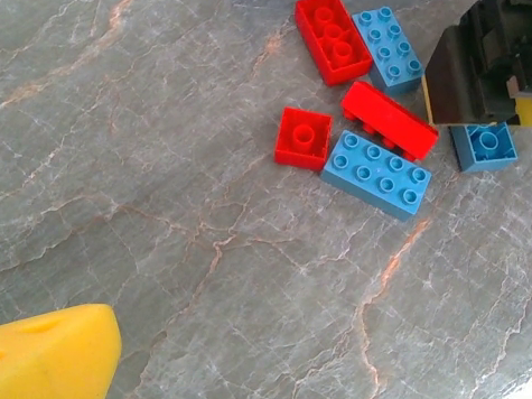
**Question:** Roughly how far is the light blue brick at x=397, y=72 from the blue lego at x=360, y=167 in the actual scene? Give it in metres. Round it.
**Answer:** Straight line: 0.08 metres.

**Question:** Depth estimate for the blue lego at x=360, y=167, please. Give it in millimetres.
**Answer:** The blue lego at x=360, y=167 sits about 273 millimetres away.

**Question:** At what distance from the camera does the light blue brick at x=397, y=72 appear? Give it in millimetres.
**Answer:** The depth is 307 millimetres.

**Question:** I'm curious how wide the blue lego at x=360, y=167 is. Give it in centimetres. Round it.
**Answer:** It's about 4 centimetres across.

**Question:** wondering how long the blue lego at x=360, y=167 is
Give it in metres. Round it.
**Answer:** around 0.06 metres

